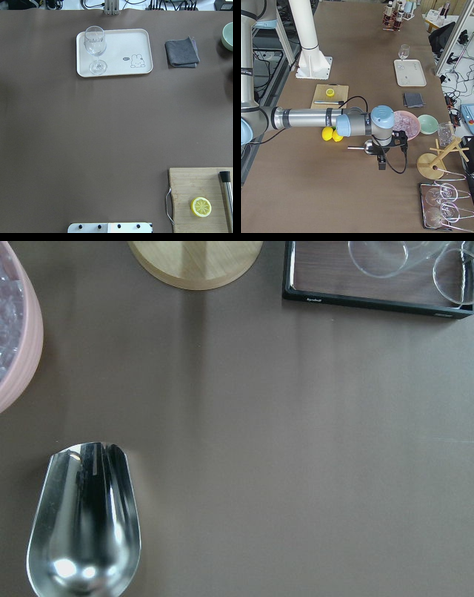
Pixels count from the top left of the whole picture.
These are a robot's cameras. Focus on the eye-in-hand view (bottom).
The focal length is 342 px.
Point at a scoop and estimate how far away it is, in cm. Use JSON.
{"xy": [82, 526], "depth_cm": 30.7}
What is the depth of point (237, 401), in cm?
35.4
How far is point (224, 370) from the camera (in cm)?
35.5
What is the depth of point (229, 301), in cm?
36.2
